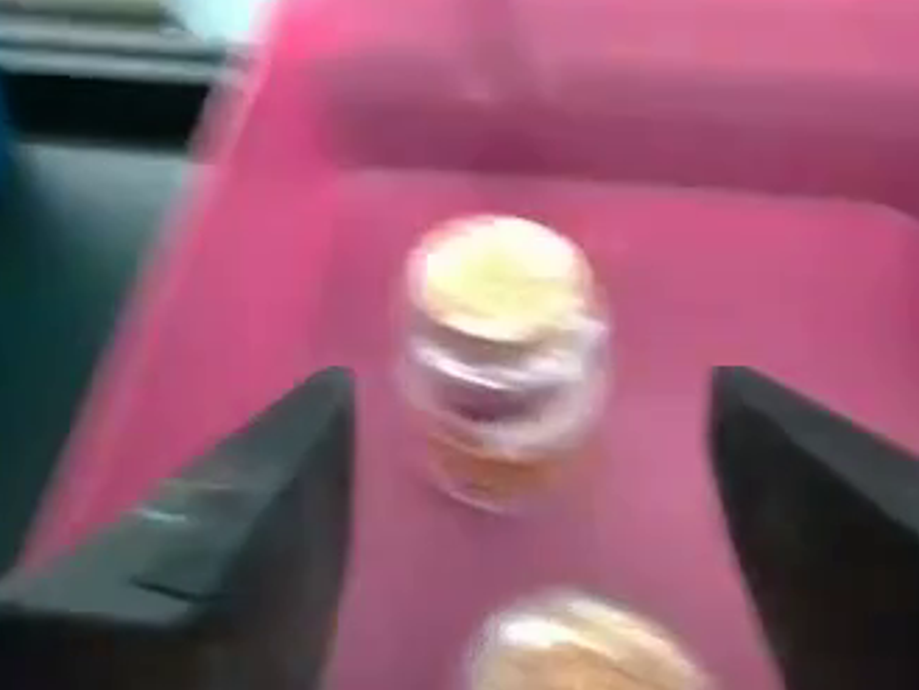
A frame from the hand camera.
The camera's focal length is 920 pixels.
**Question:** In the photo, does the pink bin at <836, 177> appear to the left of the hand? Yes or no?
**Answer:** no

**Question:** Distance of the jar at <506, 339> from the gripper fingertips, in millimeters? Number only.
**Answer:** 58

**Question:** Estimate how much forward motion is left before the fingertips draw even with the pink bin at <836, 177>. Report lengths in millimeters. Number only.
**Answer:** 148

